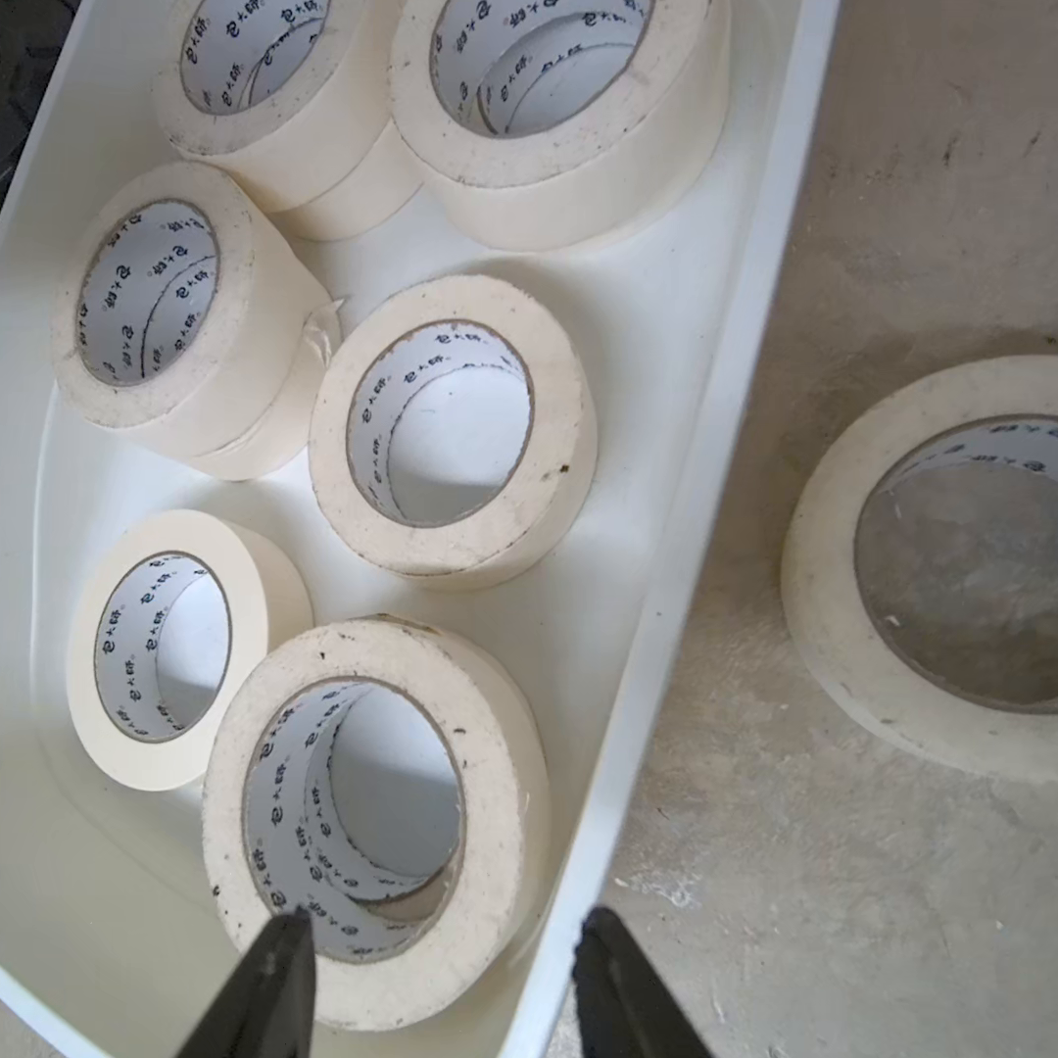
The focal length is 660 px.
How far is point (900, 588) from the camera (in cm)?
22.7
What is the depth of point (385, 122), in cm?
29.4
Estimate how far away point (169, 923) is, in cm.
27.7
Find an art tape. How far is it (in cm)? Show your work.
Location: (149, 718)
Opposite edges: (89, 754), (249, 531)
Size in pixels = sqrt((249 - 89)^2 + (754 - 531)^2) = 274 px
True size: about 12.1 cm
Distance = focal length * true size / size in pixels = 660 * 12.1 / 274 = 29.1 cm
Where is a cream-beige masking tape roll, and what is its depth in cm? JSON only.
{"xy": [404, 955], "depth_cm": 19.3}
